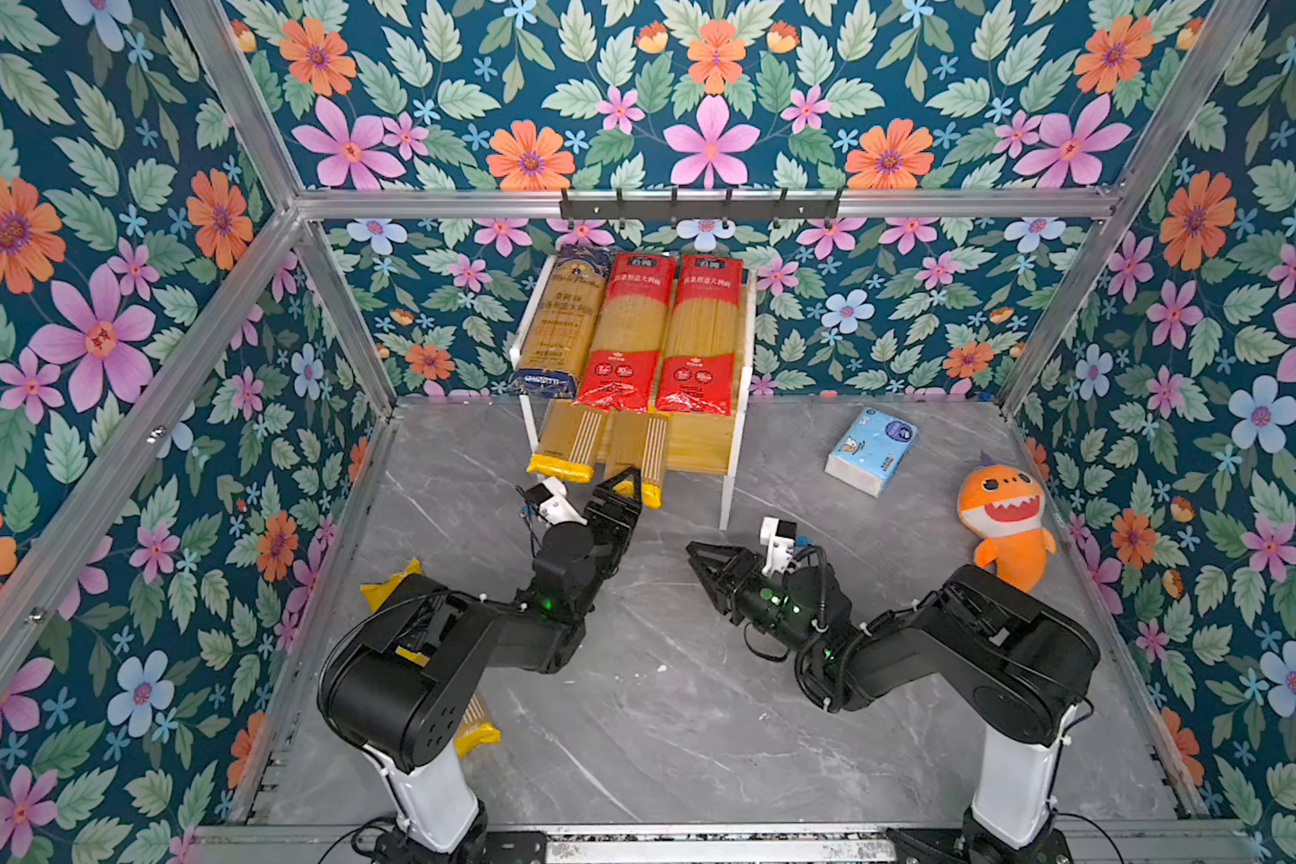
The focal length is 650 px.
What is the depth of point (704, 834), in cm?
78.9
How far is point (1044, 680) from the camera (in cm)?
47.8
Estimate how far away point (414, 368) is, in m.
1.221
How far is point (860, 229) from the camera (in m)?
1.002
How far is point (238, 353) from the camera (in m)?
0.876
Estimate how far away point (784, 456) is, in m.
1.152
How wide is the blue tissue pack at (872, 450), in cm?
10.3
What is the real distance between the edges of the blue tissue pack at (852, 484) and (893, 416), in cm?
14.8
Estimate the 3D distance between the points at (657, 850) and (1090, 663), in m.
0.529
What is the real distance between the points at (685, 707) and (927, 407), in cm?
72.2
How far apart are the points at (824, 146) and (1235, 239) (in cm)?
50.4
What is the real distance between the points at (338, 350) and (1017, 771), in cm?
113.7
